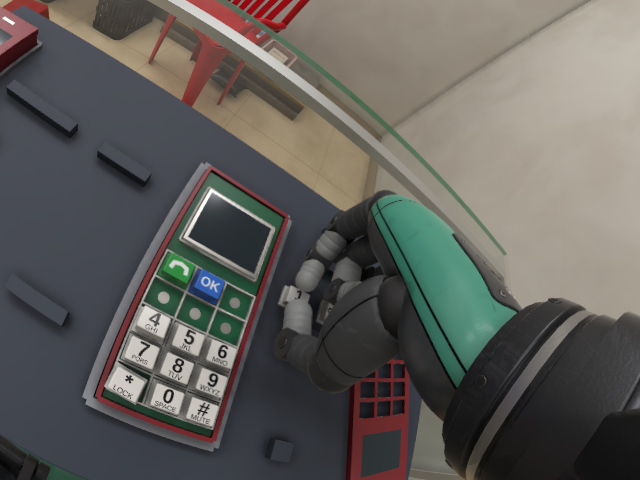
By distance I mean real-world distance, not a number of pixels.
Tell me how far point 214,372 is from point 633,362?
0.498 ft

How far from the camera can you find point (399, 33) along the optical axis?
1.443 m

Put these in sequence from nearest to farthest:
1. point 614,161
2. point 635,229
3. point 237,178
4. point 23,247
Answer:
point 23,247
point 237,178
point 635,229
point 614,161

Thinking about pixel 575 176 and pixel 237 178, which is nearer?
pixel 237 178

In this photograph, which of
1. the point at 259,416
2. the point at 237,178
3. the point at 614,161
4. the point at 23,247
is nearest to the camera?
the point at 23,247

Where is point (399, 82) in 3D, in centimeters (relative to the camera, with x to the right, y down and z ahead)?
(49.5, -98.2, 170.7)

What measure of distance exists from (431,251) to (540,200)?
39.85 inches

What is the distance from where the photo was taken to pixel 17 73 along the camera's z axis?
11.1cm

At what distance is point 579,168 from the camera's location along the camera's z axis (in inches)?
28.79

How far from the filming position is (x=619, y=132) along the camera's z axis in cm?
62.0

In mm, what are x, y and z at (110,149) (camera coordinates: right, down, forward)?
(-120, -52, 143)

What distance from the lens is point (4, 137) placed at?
10.4cm

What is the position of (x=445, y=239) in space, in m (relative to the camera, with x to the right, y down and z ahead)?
(0.044, 0.000, 0.101)

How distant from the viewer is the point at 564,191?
75.6cm

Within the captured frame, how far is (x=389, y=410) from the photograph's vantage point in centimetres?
20.7

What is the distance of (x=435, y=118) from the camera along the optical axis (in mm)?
1618

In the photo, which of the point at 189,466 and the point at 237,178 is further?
the point at 237,178

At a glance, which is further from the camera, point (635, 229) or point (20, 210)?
point (635, 229)

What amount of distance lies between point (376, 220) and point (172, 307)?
105 mm

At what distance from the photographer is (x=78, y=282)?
0.119 m

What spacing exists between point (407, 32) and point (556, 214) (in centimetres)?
130.8

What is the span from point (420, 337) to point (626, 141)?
3.680 feet

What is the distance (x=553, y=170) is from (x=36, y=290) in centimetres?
120.6
